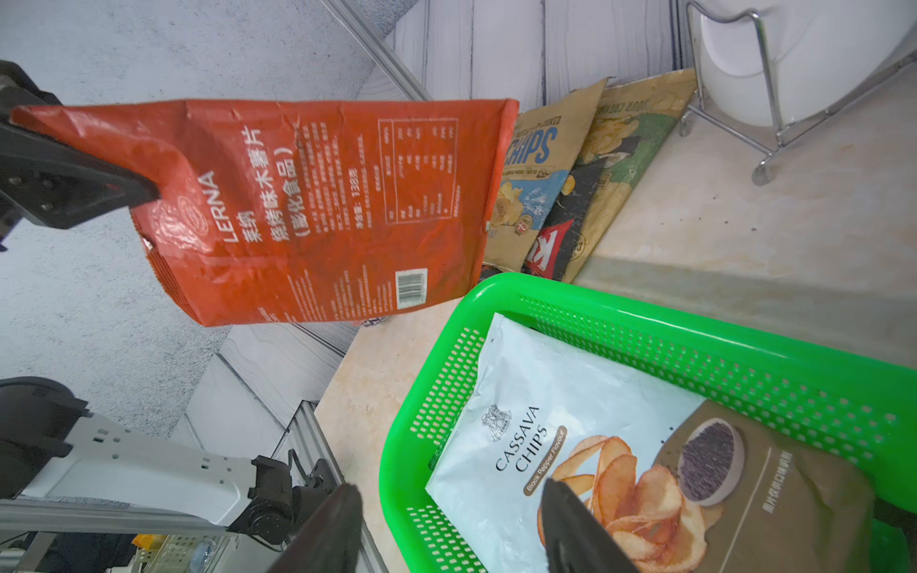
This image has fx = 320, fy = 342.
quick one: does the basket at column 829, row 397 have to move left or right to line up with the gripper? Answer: Left
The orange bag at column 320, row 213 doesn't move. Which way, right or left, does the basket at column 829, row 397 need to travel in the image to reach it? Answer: Left
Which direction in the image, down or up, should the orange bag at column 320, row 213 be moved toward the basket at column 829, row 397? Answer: Down
